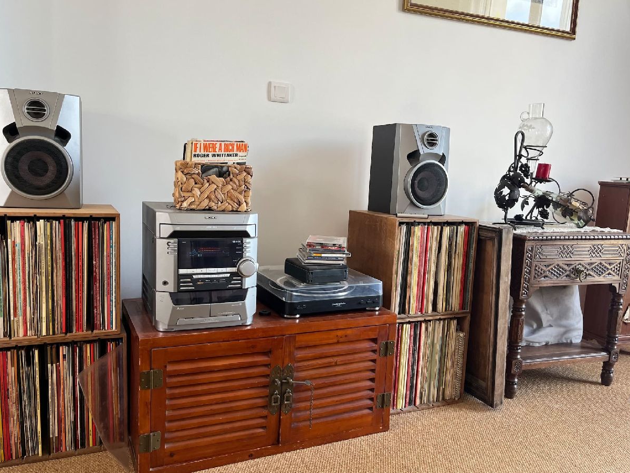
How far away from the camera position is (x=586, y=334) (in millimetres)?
2876

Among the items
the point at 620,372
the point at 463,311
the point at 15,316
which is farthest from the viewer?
the point at 620,372

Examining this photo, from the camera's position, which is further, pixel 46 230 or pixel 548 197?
pixel 548 197

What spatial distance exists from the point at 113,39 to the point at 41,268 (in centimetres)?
89

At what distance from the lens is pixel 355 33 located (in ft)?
7.28

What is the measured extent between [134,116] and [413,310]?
1.33 meters

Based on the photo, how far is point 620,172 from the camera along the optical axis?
2961 millimetres

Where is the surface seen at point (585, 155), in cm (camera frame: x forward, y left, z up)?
(284, -151, 45)

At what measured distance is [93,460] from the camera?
1.63 meters

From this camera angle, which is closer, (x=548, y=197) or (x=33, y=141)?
(x=33, y=141)

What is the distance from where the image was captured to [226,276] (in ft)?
5.22

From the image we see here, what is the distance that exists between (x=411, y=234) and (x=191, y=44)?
1.13 meters

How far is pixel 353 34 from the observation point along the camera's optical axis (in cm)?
222

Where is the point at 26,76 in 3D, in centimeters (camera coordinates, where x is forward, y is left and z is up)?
(177, 101, 56)

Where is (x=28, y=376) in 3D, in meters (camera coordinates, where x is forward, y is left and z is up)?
(1.57, 0.89, -0.43)

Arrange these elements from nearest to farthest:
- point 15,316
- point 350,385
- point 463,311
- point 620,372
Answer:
point 15,316
point 350,385
point 463,311
point 620,372

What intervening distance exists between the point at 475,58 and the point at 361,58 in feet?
2.07

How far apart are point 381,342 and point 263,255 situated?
0.66 m

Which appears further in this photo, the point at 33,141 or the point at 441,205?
the point at 441,205

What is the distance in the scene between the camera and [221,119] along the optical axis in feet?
6.70

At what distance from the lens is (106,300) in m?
1.60

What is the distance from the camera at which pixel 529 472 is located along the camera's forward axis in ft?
5.49

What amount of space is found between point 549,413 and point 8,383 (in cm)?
201
